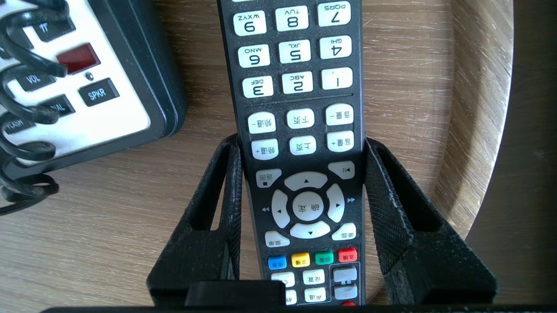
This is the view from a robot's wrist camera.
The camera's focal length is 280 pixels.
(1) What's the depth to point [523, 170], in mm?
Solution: 637mm.
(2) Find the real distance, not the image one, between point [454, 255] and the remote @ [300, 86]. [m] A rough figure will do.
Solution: ~0.08m
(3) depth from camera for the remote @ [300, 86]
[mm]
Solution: Close to 115mm.
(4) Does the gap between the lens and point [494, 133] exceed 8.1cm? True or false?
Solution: true
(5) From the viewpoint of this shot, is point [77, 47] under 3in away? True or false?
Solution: false
